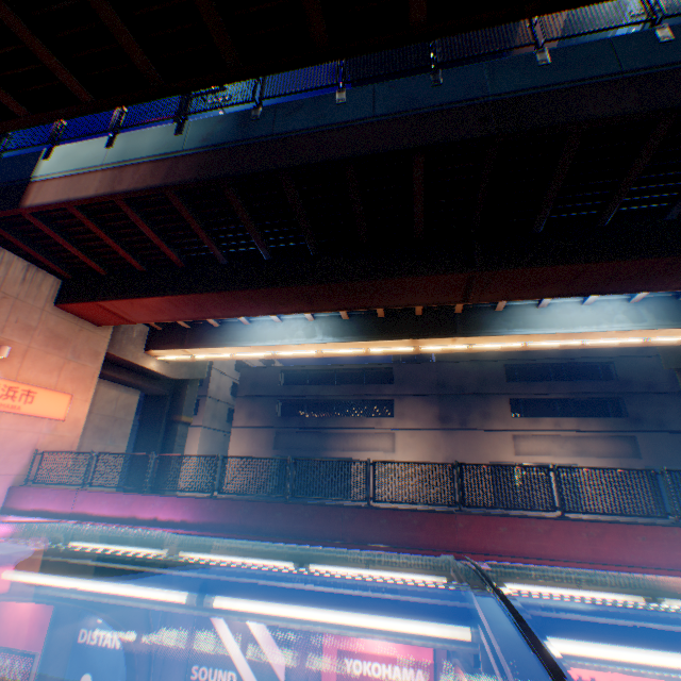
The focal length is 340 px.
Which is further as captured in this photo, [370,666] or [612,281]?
[612,281]

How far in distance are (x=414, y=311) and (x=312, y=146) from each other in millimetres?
9242

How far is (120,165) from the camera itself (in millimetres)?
10414

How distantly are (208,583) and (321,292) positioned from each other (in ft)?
31.5

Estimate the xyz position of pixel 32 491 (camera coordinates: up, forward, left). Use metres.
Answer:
(-5.21, 11.77, 10.65)

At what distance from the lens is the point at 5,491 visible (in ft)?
39.0

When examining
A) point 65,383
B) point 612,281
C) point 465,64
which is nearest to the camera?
point 612,281

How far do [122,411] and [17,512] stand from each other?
906 cm

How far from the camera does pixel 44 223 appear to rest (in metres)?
11.3

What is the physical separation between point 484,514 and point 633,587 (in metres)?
4.22

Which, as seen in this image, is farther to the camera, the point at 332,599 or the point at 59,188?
the point at 59,188

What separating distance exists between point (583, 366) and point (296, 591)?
111 ft

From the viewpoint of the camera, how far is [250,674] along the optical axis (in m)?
8.46

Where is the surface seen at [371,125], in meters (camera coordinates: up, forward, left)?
(5.56, 8.78, -0.81)

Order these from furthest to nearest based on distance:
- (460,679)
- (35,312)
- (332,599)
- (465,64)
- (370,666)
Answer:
1. (465,64)
2. (35,312)
3. (370,666)
4. (460,679)
5. (332,599)

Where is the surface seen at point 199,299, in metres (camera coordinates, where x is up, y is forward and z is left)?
(1.54, 12.80, 5.30)

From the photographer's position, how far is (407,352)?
17.5 metres

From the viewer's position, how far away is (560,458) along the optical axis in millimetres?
26578

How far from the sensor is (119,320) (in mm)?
14977

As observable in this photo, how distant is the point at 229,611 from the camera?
3.08 meters

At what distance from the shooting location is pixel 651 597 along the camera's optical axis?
4633 millimetres

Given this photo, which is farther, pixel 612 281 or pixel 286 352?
pixel 286 352

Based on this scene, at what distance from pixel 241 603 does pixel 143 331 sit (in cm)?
1894
